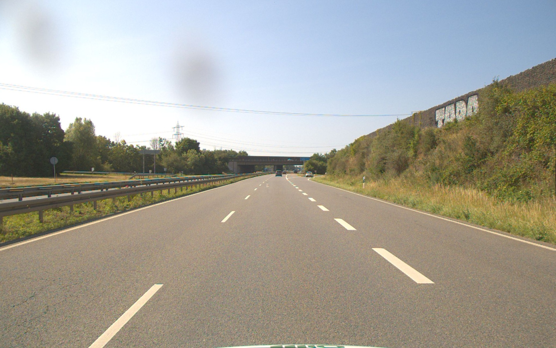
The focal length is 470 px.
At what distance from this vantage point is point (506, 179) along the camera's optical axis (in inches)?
793

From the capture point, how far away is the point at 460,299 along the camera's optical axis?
565 cm

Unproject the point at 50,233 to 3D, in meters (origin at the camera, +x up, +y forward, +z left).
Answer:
(-1.39, 10.92, 5.41)

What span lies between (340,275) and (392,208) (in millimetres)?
13773

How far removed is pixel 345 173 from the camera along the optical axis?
69.4 meters

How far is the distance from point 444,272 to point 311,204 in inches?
580

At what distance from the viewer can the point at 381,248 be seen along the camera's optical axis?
9.37m

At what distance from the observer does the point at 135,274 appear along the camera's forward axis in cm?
675

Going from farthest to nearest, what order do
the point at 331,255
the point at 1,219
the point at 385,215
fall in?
the point at 385,215 > the point at 1,219 > the point at 331,255

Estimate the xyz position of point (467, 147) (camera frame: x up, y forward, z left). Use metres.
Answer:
(1.24, 25.61, -10.12)

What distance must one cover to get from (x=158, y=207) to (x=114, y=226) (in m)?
6.15

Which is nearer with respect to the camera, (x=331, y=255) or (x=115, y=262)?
(x=115, y=262)

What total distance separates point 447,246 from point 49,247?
7974 mm

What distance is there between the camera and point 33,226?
11765mm

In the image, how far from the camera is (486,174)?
77.1 ft

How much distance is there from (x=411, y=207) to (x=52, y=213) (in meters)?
14.5

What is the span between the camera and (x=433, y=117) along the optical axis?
4398 cm

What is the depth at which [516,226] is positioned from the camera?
12.4 m

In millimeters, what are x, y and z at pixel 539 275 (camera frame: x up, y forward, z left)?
(-1523, 7194, -3953)

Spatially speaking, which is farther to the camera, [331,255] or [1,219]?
[1,219]

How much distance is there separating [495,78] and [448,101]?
1431cm

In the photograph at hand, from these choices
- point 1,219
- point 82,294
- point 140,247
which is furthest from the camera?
point 1,219

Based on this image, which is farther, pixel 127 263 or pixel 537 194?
pixel 537 194
